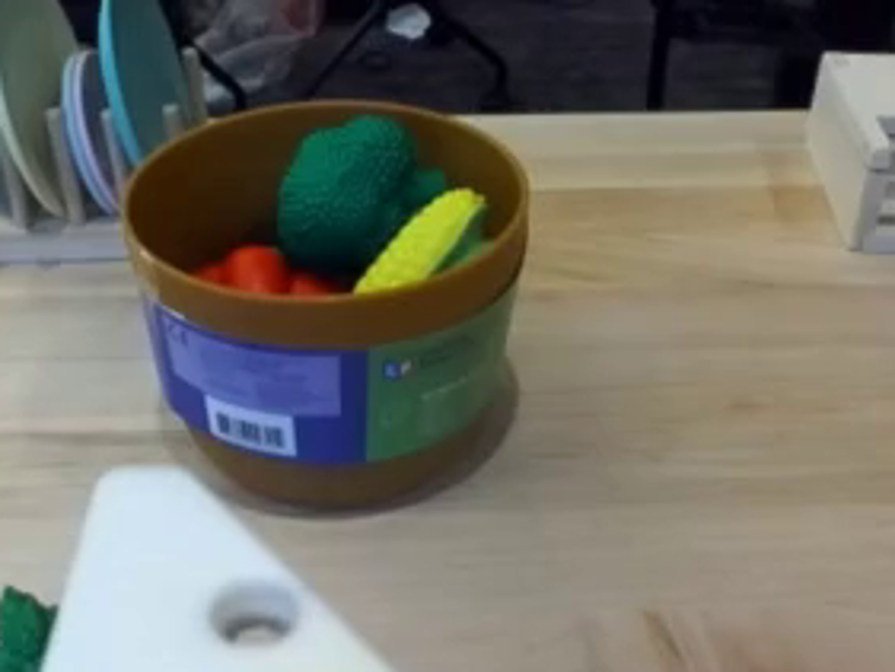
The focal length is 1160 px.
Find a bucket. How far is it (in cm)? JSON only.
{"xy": [329, 393], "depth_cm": 36.7}
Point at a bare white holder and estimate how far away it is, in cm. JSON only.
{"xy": [46, 240], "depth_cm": 53.7}
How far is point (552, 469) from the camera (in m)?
0.426
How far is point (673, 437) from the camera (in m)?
0.439
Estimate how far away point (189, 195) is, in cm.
43.5
